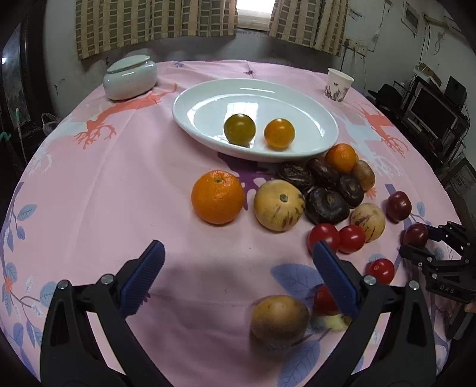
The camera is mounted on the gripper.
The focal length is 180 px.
> A horizontal line sweeps up the photo from the bottom edge. Which of the brownish-yellow round fruit located at (280, 318) or the orange-yellow tomato located at (279, 133) does it touch first?
the brownish-yellow round fruit
> Suppose a depth sensor's output is colored so far things are bright and near things are dark. Which of the brownish-yellow round fruit located at (280, 318) or the orange-yellow tomato located at (279, 133) shows up brighter?
the orange-yellow tomato
